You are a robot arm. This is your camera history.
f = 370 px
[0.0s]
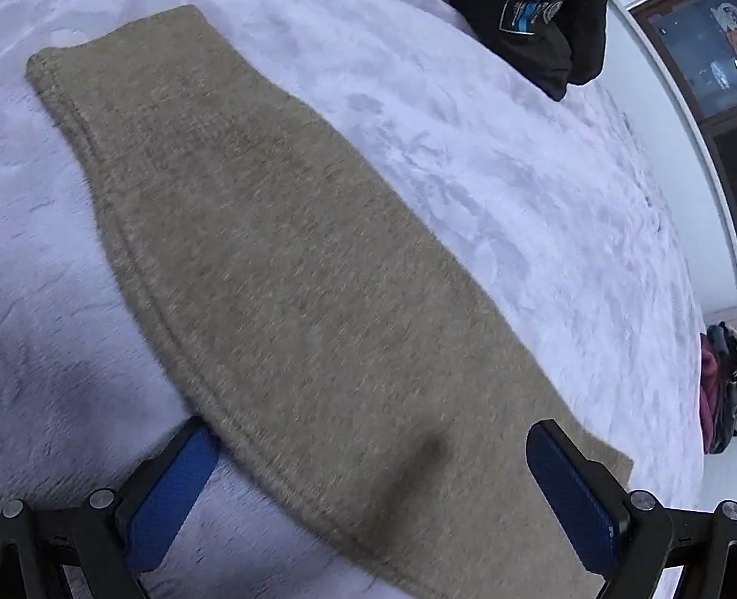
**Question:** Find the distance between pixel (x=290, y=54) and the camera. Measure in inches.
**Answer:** 5.0

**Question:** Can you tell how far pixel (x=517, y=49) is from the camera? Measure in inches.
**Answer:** 11.9

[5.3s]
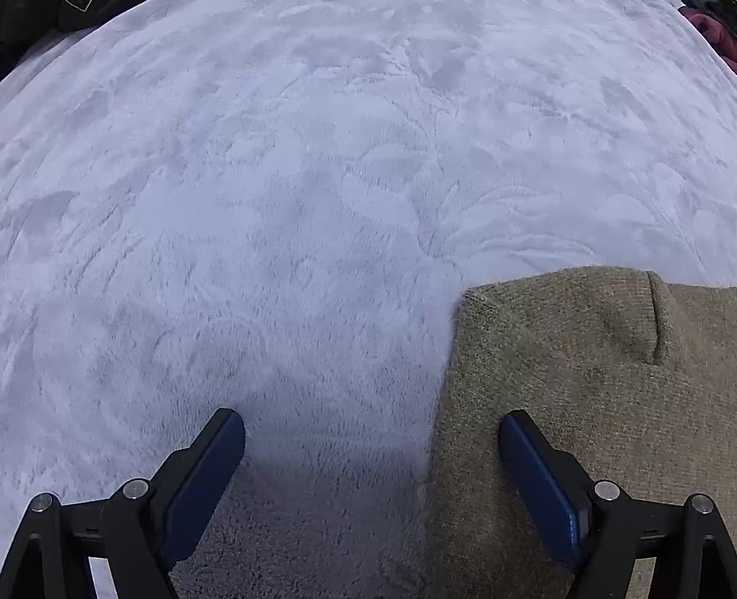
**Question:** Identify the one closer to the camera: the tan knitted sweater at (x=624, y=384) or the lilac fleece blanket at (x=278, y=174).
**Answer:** tan knitted sweater

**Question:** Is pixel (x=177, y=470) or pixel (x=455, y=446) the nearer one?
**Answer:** pixel (x=177, y=470)

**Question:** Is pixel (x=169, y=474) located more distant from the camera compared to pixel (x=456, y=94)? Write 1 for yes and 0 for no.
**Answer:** 0

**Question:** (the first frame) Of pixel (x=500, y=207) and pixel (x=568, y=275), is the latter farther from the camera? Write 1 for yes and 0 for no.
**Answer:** 1

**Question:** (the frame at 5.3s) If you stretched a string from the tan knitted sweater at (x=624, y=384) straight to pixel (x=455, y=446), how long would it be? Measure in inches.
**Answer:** 2.6

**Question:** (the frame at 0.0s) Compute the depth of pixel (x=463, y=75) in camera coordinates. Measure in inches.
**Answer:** 8.5

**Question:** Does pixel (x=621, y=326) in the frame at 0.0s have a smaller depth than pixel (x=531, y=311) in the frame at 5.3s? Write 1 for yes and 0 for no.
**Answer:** 0

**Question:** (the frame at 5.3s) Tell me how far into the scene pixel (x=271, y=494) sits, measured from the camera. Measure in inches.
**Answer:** 3.7

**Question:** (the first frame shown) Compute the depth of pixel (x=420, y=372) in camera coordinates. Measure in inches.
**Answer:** 4.7

